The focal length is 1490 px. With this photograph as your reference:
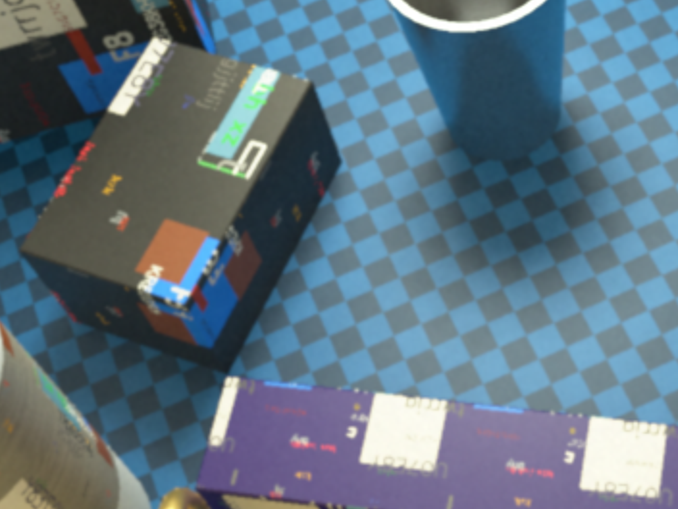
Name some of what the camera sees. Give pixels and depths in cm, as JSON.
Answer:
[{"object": "box", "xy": [187, 203], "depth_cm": 60.8}]

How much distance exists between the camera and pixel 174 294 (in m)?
0.587

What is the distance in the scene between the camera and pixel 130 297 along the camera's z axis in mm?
603

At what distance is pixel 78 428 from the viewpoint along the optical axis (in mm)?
541

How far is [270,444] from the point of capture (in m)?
0.569

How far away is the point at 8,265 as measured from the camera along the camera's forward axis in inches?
27.09

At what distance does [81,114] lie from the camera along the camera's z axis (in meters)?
0.717

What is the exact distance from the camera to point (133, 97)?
64.1 centimetres
